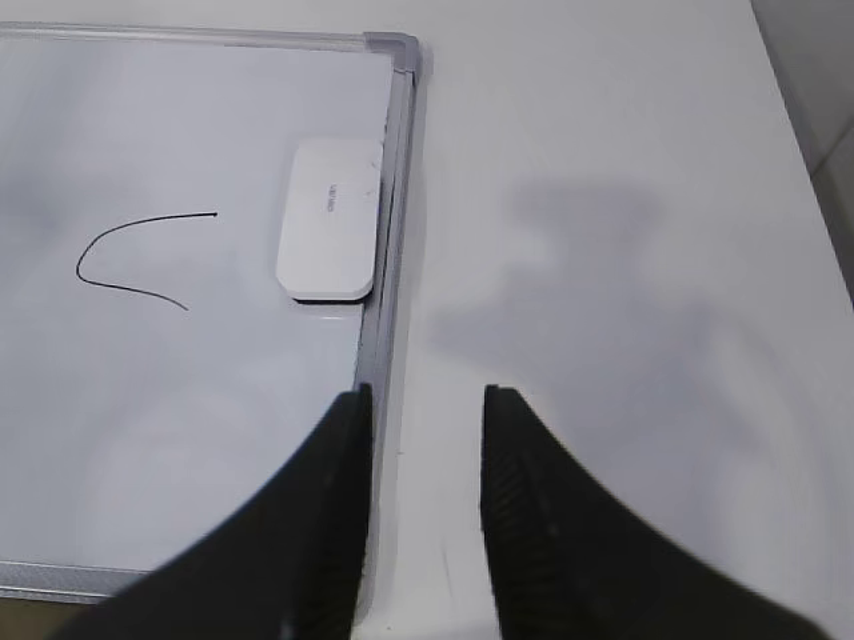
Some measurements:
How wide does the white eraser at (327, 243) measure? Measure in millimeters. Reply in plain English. Width-wise, the white eraser at (327, 243) comes in at 61 millimeters.
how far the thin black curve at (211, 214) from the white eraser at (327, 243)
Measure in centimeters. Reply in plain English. A straight line from the thin black curve at (211, 214) to the white eraser at (327, 243) would be 10.6 centimeters long.
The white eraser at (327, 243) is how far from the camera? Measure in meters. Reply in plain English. The white eraser at (327, 243) lies at roughly 0.413 meters from the camera.
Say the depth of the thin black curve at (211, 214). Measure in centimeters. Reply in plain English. The range from the camera to the thin black curve at (211, 214) is 46.4 centimeters.
